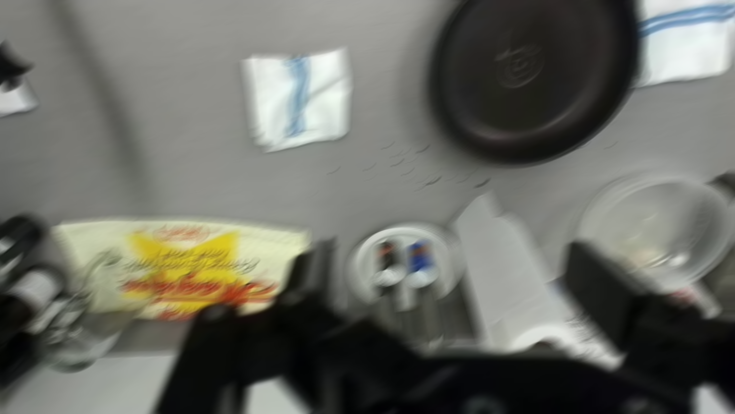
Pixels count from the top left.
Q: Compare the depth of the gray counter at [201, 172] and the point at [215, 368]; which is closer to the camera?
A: the point at [215, 368]
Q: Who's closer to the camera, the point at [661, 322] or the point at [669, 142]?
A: the point at [661, 322]
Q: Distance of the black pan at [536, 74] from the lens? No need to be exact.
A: ~68 centimetres
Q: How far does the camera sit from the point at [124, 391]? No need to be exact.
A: ~88 centimetres
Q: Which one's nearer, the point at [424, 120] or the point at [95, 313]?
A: the point at [424, 120]
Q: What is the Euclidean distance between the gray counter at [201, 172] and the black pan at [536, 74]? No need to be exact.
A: ~62 centimetres
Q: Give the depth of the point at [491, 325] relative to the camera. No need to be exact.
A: ~55 centimetres
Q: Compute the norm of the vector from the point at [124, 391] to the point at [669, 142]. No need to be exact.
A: ~115 centimetres
